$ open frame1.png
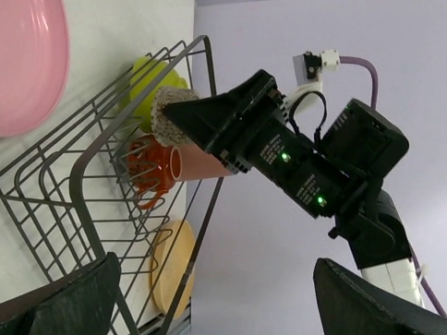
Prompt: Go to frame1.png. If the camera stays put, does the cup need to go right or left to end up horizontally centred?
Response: Right

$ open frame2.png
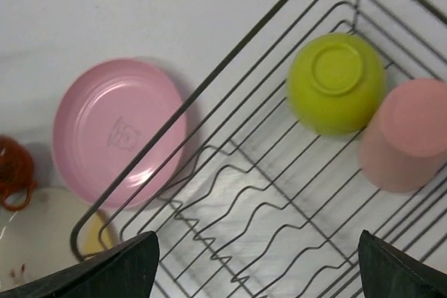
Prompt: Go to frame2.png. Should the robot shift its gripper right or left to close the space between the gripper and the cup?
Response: Left

